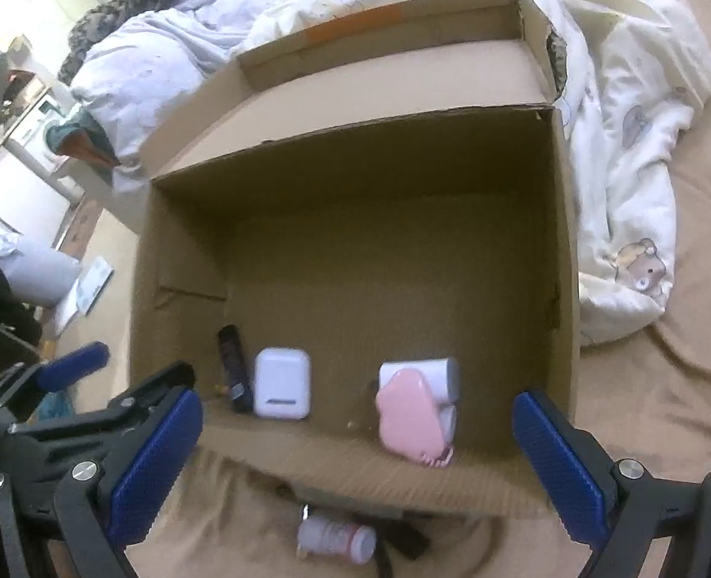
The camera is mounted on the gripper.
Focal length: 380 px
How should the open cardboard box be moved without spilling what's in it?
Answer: Keep it level and upright, supporting it from underneath so the loose items don't slide or fall out.
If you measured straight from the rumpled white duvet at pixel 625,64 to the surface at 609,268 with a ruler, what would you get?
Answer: 205 millimeters.
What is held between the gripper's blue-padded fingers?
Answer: Nothing; the gripper is open
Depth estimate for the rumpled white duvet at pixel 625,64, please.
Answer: 226 millimeters.
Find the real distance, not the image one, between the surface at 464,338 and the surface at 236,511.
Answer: 221 millimeters.
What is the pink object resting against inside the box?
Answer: White cylindrical objects
